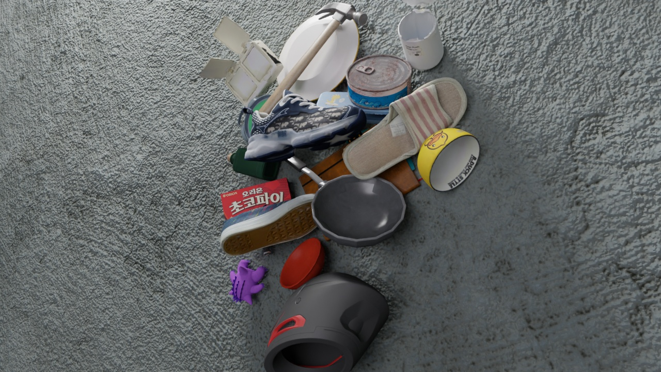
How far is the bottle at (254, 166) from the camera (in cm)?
111.5
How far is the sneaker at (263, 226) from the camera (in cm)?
99.9
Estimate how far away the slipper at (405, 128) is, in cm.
89.0
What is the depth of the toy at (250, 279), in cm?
107.3
